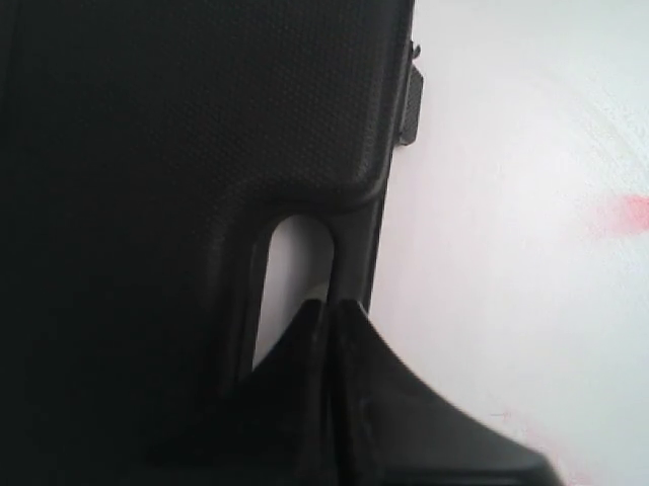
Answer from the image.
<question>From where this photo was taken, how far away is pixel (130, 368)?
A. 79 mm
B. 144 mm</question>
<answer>B.</answer>
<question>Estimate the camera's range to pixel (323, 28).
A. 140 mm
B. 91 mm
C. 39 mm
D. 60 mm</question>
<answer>A.</answer>
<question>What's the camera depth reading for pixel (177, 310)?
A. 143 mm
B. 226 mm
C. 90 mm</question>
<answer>A.</answer>
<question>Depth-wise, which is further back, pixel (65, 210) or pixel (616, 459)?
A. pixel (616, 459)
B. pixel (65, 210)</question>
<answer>A.</answer>
